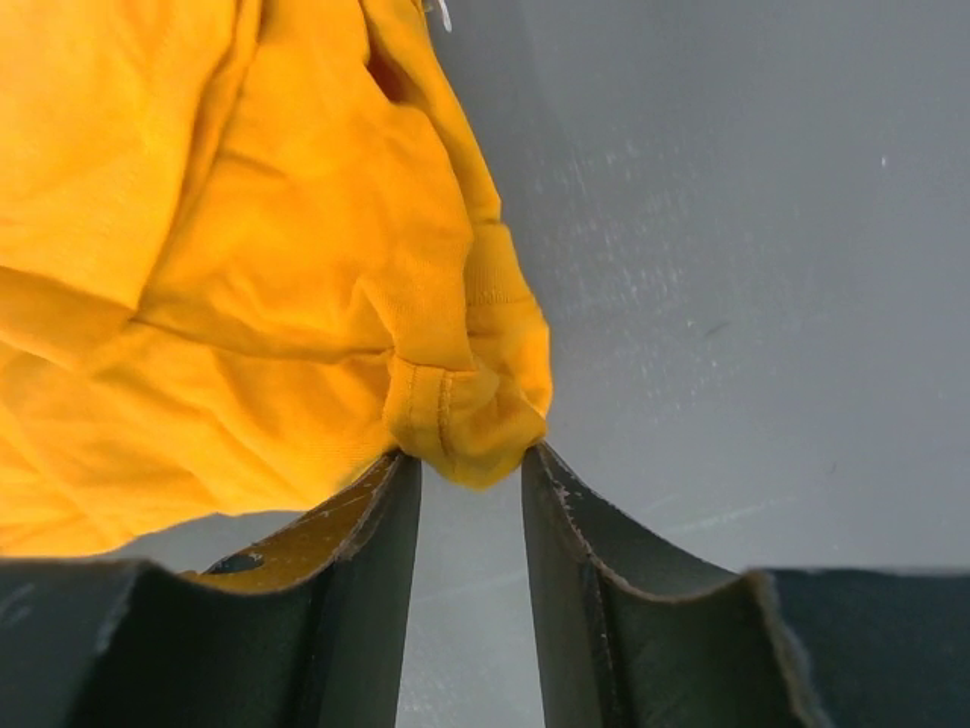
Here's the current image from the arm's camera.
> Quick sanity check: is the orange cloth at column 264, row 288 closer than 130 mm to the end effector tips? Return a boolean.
True
